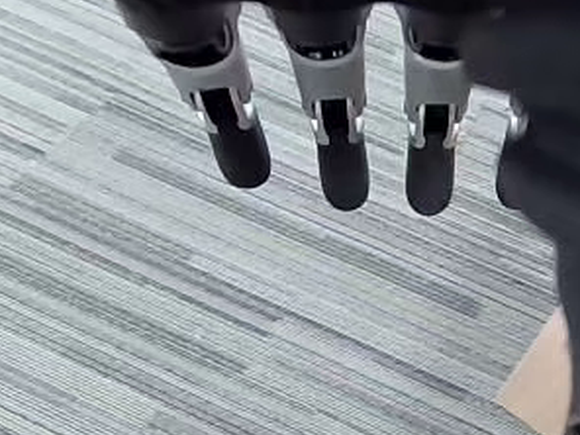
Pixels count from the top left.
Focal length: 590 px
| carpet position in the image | (4, 408) |
